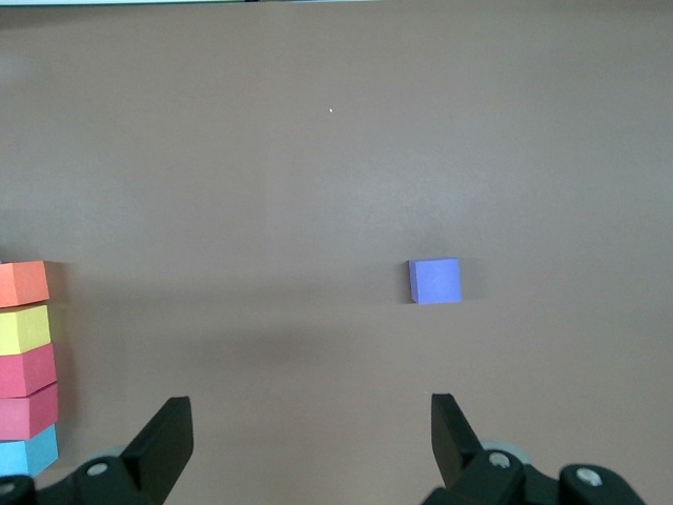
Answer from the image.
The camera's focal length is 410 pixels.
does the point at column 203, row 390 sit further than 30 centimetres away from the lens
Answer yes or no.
yes
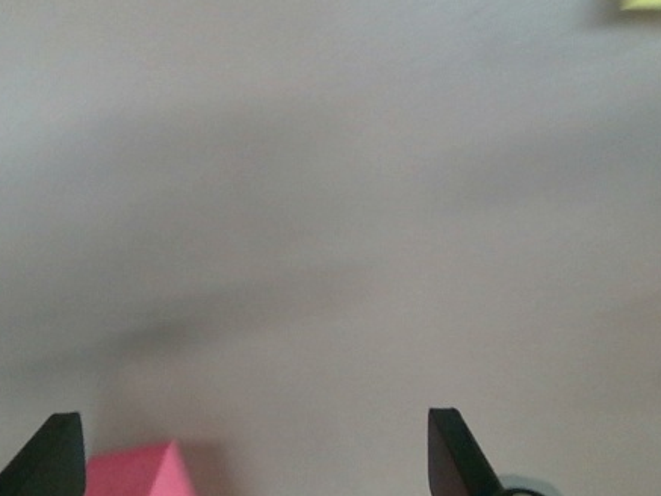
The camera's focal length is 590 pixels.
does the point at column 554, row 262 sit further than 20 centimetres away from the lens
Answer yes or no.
yes
